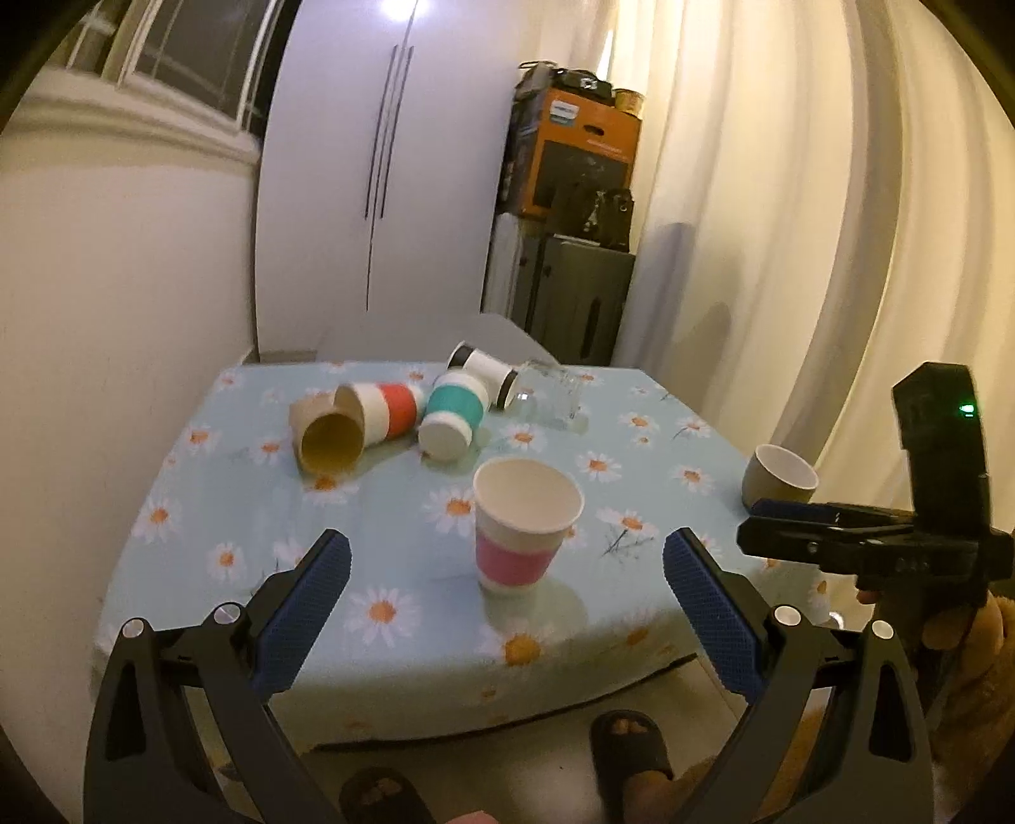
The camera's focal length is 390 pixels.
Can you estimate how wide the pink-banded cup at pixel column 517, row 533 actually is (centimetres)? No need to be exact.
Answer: Around 7cm, I'd say.
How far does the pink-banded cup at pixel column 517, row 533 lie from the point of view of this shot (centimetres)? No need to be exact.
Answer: It's 23cm away.
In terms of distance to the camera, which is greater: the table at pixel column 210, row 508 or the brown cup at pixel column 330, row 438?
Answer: The brown cup is farther.
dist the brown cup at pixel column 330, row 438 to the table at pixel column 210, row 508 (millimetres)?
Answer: Roughly 149mm in a straight line.
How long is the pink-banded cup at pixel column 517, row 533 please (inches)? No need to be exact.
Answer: 4in, roughly.
